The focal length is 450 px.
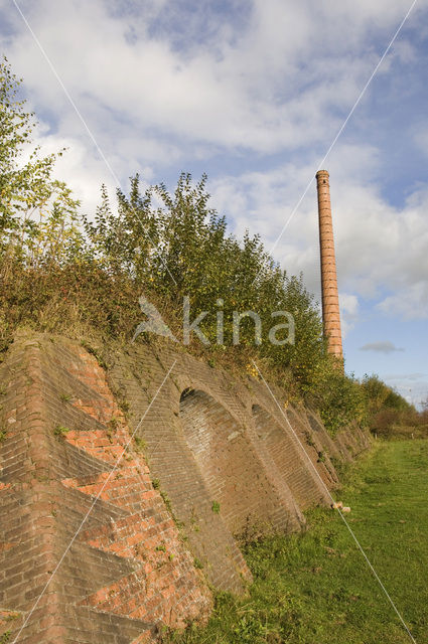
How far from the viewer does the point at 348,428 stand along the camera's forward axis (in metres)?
29.9

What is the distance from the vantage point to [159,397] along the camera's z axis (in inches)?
270

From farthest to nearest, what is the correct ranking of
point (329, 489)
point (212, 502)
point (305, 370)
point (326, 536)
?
point (305, 370), point (329, 489), point (326, 536), point (212, 502)

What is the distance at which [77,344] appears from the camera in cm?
570

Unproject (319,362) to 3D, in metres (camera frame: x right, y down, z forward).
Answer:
(4.31, 1.66, 18.25)

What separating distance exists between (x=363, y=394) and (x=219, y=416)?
23.6 meters

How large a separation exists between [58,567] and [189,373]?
5250mm

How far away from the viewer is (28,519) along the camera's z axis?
361 centimetres

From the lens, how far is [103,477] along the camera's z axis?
4.65m

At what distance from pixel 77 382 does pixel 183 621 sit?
276 centimetres

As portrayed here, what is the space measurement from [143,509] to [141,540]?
36cm

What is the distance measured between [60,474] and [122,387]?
1.89 m

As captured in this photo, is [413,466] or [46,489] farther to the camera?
[413,466]

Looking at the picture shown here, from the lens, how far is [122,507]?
15.3 feet

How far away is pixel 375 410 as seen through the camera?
57.1 metres

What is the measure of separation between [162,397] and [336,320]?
24260mm

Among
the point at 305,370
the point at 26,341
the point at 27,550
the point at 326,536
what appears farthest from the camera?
the point at 305,370

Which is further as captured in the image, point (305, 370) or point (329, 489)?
point (305, 370)

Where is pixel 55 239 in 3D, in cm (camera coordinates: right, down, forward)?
(-299, -155, 848)

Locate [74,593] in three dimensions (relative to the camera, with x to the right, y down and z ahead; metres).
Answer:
(-1.08, 2.10, 3.46)

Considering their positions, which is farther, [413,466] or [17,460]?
[413,466]

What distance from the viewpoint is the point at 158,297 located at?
9.23 meters

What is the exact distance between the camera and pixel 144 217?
1088 centimetres
